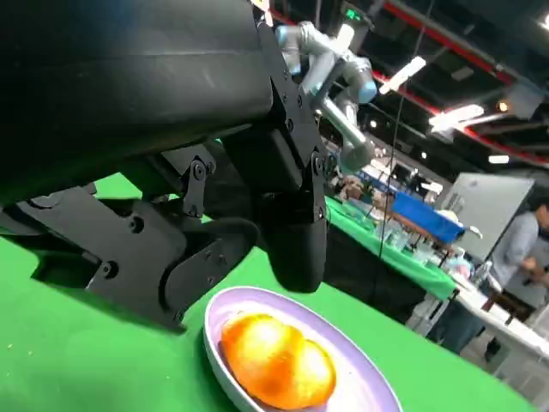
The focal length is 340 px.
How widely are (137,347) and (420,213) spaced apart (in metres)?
1.071

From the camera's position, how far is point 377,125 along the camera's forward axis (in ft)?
19.057

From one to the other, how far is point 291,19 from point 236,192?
199.33 inches

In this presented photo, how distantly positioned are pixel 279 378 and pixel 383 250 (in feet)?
2.814

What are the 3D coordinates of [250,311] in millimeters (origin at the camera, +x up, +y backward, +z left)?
(-108, -350, 30)

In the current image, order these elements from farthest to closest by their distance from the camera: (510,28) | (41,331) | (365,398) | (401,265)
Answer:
(510,28) → (401,265) → (365,398) → (41,331)

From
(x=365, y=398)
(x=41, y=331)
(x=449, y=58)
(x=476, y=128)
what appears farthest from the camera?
(x=476, y=128)

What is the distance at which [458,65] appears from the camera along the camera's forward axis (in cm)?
462.2

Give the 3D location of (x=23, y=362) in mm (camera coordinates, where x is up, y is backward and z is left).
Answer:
(-84, -180, 138)

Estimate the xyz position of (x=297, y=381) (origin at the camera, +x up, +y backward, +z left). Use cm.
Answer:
(-12.7, -24.4, -1.3)

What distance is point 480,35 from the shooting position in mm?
4027

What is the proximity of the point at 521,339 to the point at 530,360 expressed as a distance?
10.0 centimetres

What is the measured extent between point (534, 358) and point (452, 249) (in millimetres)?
464

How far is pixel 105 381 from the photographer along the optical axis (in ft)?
0.643

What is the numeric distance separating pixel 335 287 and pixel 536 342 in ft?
2.503

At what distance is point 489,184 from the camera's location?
1.442m

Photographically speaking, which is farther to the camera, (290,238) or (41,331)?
(41,331)

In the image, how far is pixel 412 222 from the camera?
3.741 feet

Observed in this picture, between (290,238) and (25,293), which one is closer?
(290,238)

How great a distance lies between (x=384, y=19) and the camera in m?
4.621

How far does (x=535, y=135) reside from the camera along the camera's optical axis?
16.129 feet

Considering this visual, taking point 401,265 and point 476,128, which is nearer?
point 401,265

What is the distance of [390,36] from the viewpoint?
15.820 ft
